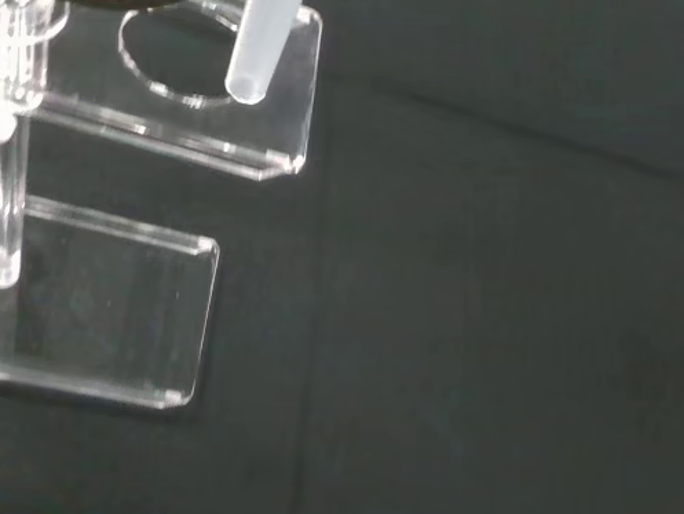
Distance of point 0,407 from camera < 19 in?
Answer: Yes
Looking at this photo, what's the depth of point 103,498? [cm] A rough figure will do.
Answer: 38 cm
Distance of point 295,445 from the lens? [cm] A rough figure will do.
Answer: 43 cm
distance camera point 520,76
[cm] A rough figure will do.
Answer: 64 cm
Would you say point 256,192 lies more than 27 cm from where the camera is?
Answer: Yes
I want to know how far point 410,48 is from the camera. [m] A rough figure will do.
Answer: 0.62 m
